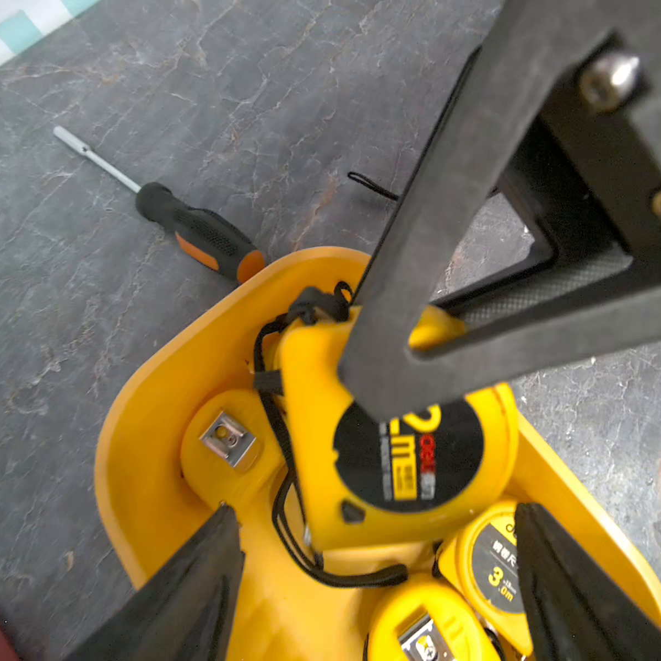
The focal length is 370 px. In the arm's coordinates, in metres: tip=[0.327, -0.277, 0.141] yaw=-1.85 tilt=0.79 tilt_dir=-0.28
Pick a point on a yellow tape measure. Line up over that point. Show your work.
Yellow tape measure: at (400, 457)
Going straight down, the gripper lands at: (373, 529)
Gap right in the image ≈ 0.007 m
Gap up in the image ≈ 0.016 m
Image right, in the arm's axes = (cos(yaw), sin(yaw)) = (cos(-1.85), sin(-1.85)) = (-0.276, -0.961)
Image up, in the arm's axes = (-sin(yaw), cos(yaw)) = (0.961, -0.276)
Move = gap right × image right + gap up × image up = 0.007 × (-0.276, -0.961) + 0.016 × (0.961, -0.276) = (0.013, -0.011) m
Goal = tip + move = (0.327, -0.277) + (0.013, -0.011) = (0.340, -0.288) m
Distance to move = √(0.013² + (-0.011)²) = 0.017 m
Lined up before the move (within 0.02 m)? 0.017 < 0.02, so yes
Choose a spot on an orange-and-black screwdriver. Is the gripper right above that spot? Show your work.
Orange-and-black screwdriver: at (193, 228)
Going straight down, the gripper lands at: (373, 529)
Gap right in the image ≈ -0.111 m
Gap up in the image ≈ 0.142 m
Image right, in the arm's axes = (cos(yaw), sin(yaw)) = (cos(-1.85), sin(-1.85)) = (-0.276, -0.961)
Image up, in the arm's axes = (-sin(yaw), cos(yaw)) = (0.961, -0.276)
Move = gap right × image right + gap up × image up = -0.111 × (-0.276, -0.961) + 0.142 × (0.961, -0.276) = (0.167, 0.067) m
Goal = tip + move = (0.327, -0.277) + (0.167, 0.067) = (0.494, -0.210) m
Distance to move = √(0.167² + 0.067²) = 0.180 m
Lined up (within 0.02 m)? 0.180 ≥ 0.02, so no
